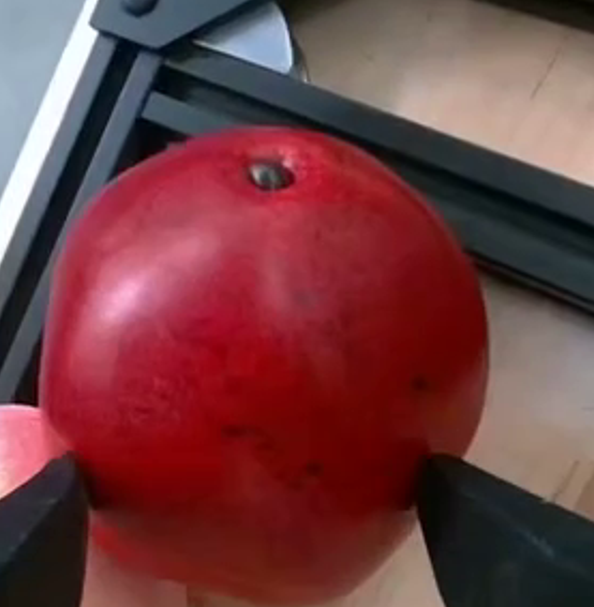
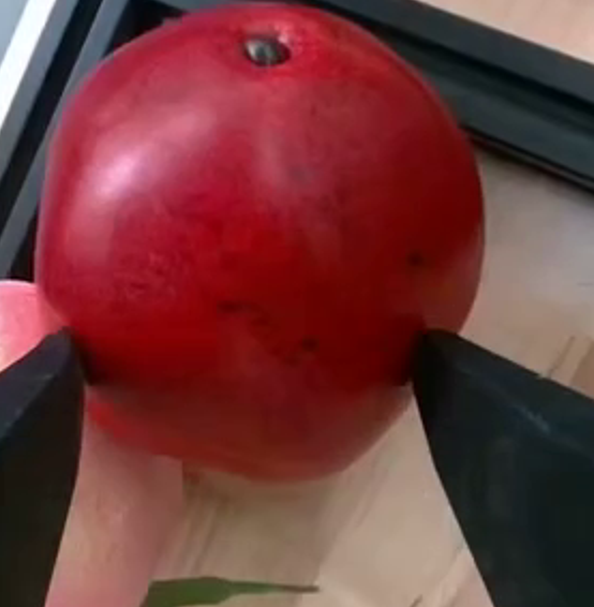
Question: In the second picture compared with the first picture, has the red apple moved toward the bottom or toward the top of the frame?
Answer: Toward the top.

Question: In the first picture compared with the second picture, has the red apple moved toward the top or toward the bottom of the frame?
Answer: Toward the bottom.

